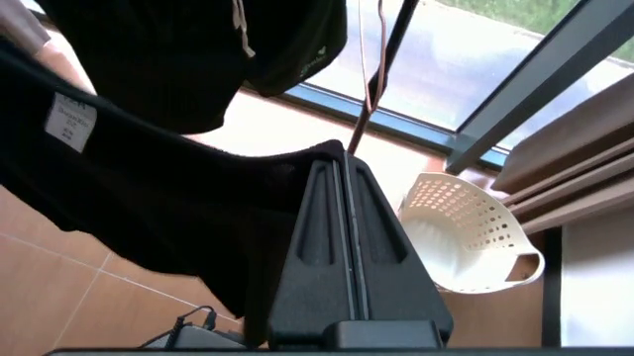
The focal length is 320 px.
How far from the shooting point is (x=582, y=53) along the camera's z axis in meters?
0.789

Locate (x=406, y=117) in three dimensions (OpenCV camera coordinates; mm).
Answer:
(422, -287, 1481)

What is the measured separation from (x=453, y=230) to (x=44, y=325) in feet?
4.989

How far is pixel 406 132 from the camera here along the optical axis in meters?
1.463

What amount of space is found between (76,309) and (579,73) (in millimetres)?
1702

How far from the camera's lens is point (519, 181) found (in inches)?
49.46

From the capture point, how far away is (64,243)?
1.172 metres

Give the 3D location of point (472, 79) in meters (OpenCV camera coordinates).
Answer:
(0.589, -0.376, 1.200)

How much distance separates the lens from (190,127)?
2.317 feet

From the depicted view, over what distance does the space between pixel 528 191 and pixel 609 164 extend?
1.058ft

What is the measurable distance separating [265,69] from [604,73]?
1.039 meters

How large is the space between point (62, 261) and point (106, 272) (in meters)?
0.160

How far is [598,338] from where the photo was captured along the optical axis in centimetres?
102.3

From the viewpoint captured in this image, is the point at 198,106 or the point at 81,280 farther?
the point at 81,280

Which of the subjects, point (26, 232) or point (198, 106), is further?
point (26, 232)

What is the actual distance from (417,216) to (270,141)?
701 mm

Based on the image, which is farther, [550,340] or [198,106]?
[550,340]

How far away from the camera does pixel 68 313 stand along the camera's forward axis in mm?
1086

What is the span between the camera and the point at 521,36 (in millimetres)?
994

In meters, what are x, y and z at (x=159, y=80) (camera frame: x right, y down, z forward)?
(-0.272, -0.173, 0.559)

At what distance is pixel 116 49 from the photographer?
48.7cm
